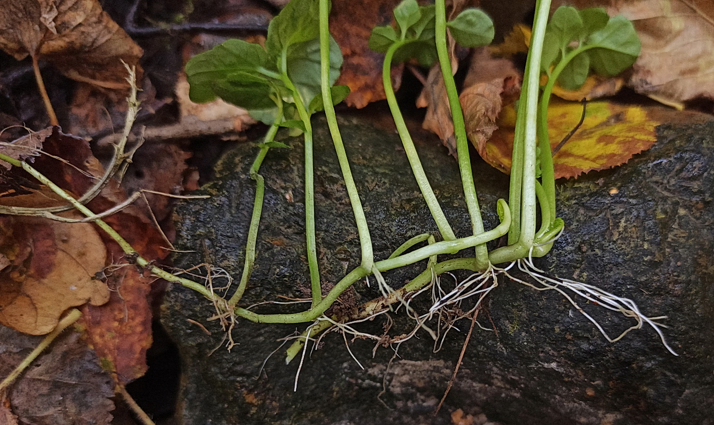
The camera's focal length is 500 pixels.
[INFO] the yellow leaf @ 586,142 size along longest axis: 6 centimetres
[INFO] the thin brown stick @ 458,363 size along longest axis: 4 centimetres
[INFO] nearer the camera, the green stem @ 384,266 or the yellow leaf @ 586,142: the green stem
[INFO] the thin brown stick @ 458,363 camera depth: 17 centimetres
